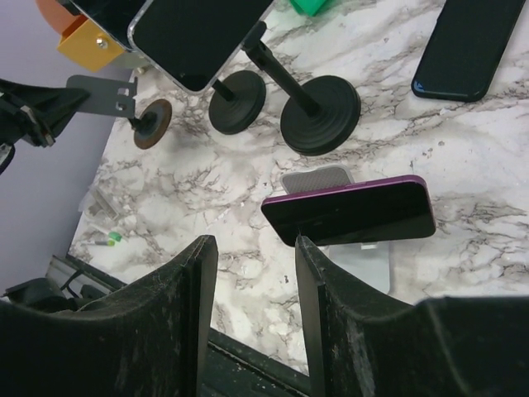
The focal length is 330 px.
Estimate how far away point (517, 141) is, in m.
0.30
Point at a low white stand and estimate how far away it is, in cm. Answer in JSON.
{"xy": [351, 263], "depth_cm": 35.1}
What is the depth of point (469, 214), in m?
0.30
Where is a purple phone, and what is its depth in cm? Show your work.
Pixel: (351, 211)
Endpoints: (274, 229), (430, 204)
Size in the image = √((430 − 274)² + (229 − 204)²) = 158 px
Actual size ≈ 14.4 cm
Distance from the camera = focal length × actual size ÷ size in the image = 330 × 14.4 ÷ 158 = 30.1 cm
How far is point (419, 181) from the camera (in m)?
0.24
